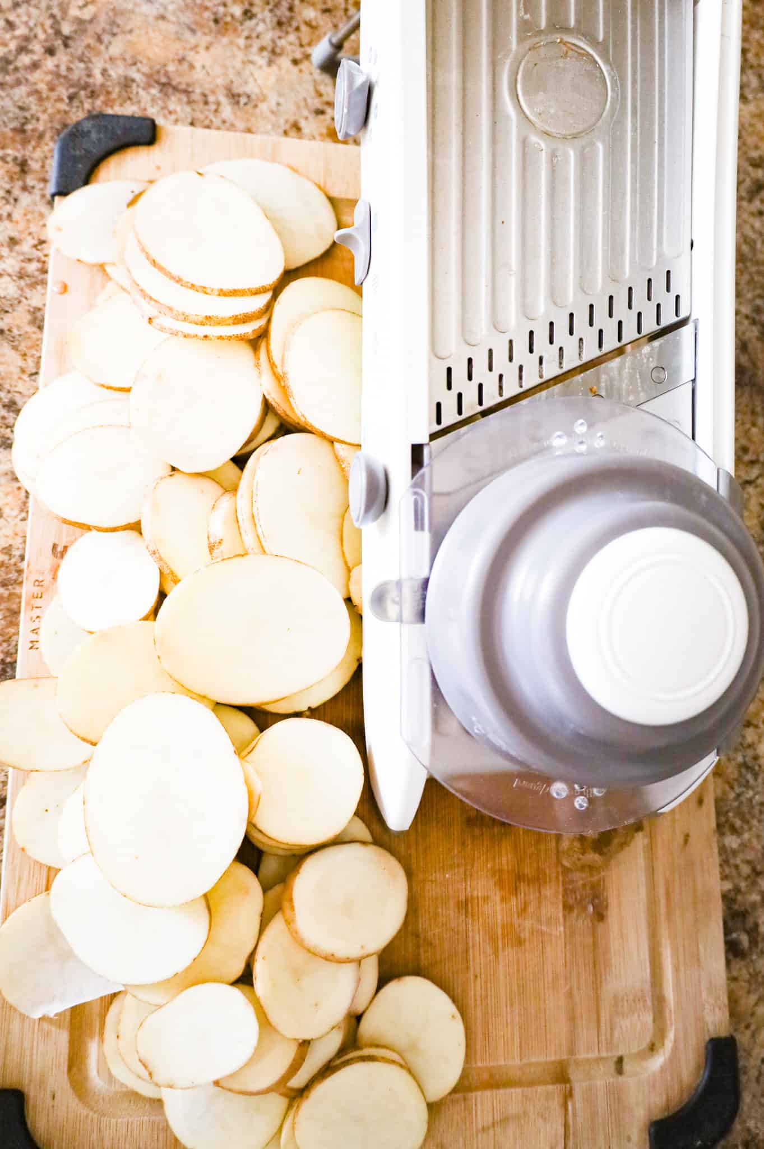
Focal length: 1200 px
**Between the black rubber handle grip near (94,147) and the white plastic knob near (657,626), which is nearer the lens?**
white plastic knob

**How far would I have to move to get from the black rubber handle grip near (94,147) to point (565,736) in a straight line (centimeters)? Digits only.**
33.9

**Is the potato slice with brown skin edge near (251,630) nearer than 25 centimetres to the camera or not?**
no

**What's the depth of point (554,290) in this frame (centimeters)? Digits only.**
41.8

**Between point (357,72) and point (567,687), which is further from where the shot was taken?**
point (357,72)

